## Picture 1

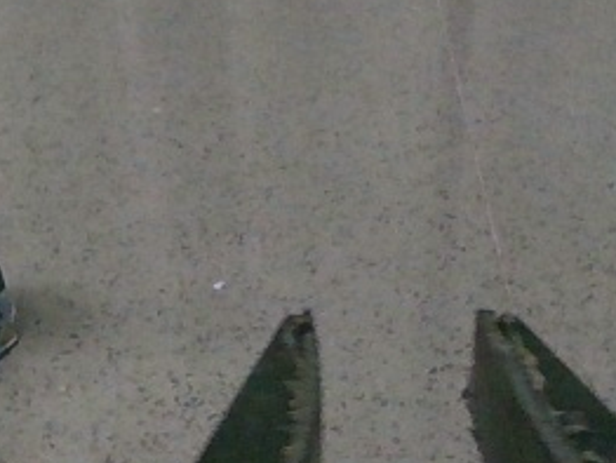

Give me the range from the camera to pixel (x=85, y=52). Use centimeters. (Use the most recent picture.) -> approx. 53.4 centimetres
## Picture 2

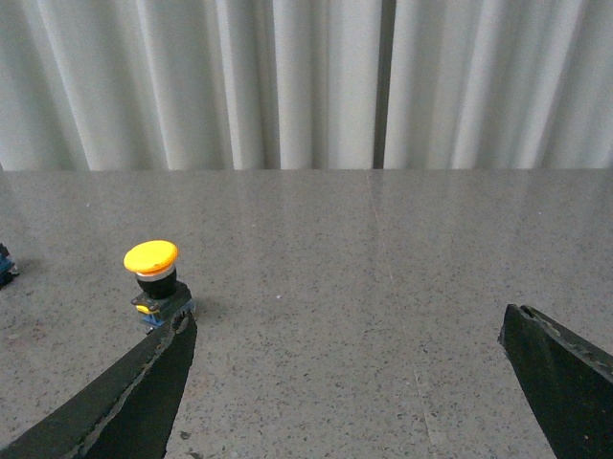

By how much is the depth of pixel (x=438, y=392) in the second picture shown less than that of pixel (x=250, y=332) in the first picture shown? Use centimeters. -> 7.5 centimetres
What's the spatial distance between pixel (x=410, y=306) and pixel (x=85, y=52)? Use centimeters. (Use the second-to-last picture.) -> approx. 27.7 centimetres
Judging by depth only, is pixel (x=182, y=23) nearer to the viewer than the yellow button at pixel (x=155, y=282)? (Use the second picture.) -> nope
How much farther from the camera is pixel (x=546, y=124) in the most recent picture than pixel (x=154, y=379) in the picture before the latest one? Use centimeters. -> 29.3 centimetres
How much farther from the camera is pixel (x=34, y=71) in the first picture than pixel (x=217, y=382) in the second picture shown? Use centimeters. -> 23.5 centimetres
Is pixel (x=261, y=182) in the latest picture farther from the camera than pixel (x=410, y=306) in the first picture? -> yep
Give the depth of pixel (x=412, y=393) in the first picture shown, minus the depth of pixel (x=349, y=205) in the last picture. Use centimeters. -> -21.3 centimetres
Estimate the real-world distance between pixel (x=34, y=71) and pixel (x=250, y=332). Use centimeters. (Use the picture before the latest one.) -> approx. 24.9 centimetres
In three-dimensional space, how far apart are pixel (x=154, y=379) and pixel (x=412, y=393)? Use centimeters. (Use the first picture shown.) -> approx. 8.8 centimetres
